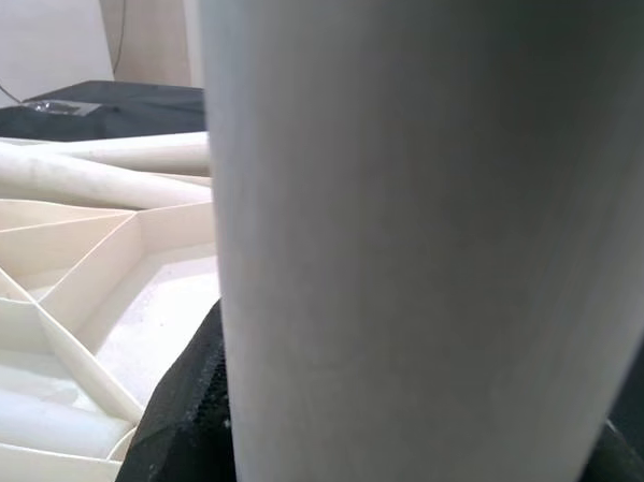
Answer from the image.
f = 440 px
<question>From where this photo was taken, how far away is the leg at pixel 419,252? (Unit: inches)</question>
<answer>The depth is 1.8 in.</answer>
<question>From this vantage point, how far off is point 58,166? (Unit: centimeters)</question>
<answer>It's 32.9 cm away.</answer>
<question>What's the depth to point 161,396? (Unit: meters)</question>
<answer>The depth is 0.063 m.</answer>
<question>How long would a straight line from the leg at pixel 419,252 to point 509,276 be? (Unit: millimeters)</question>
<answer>Approximately 10 mm.</answer>
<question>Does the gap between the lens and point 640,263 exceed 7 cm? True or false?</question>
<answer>False.</answer>
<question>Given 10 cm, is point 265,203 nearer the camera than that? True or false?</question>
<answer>True.</answer>
